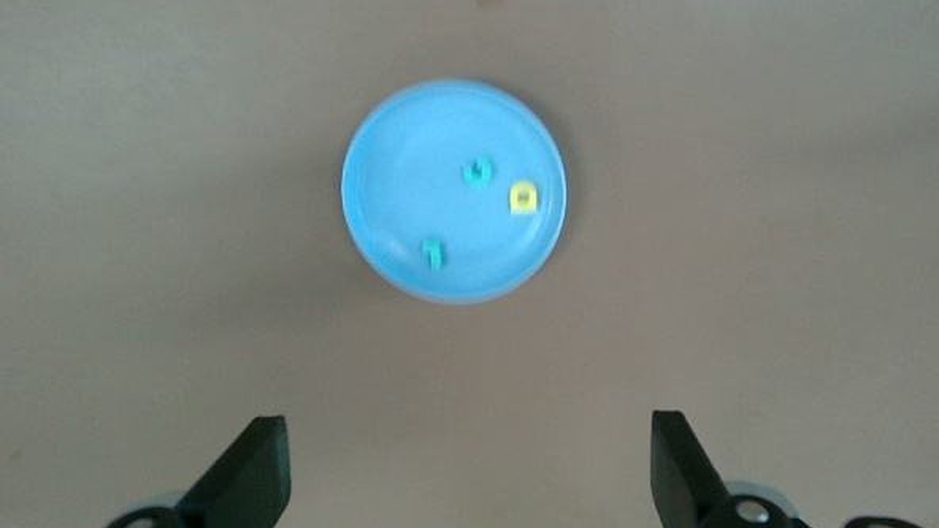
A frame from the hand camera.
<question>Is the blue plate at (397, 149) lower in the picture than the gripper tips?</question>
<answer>no</answer>
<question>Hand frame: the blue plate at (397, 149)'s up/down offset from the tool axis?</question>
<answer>up 6.9cm</answer>
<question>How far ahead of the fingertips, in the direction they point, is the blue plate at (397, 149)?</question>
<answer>39.3cm</answer>
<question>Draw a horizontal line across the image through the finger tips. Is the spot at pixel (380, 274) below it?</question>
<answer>no</answer>
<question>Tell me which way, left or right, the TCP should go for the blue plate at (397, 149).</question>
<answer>left</answer>
